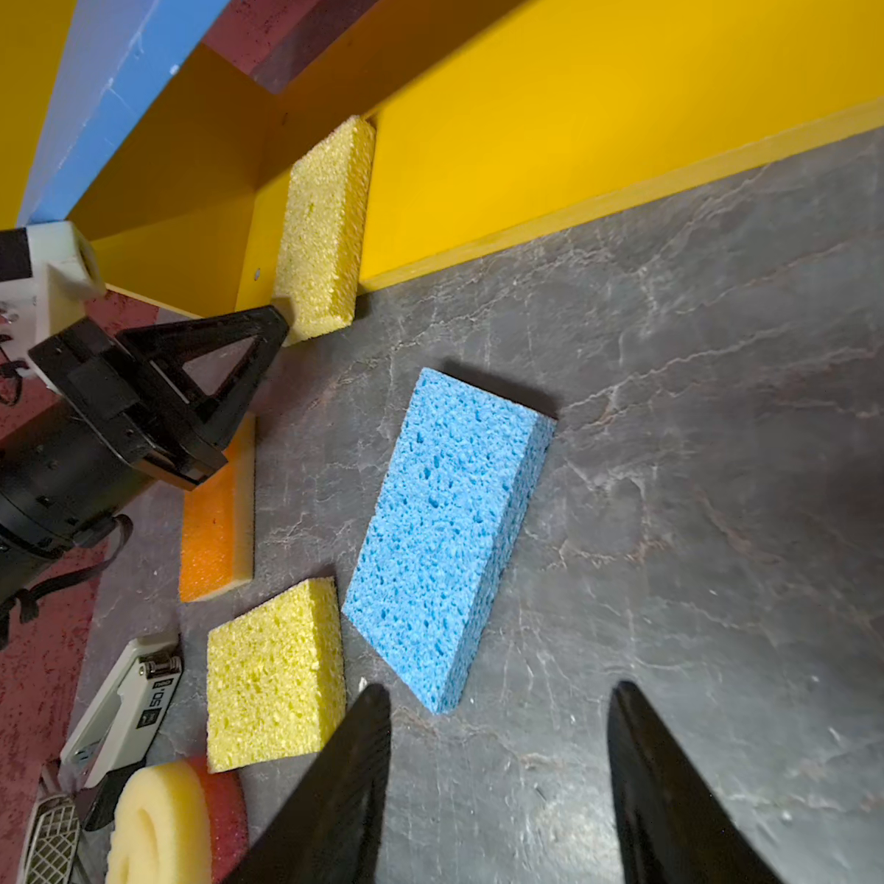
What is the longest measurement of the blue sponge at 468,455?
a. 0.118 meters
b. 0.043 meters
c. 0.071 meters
a. 0.118 meters
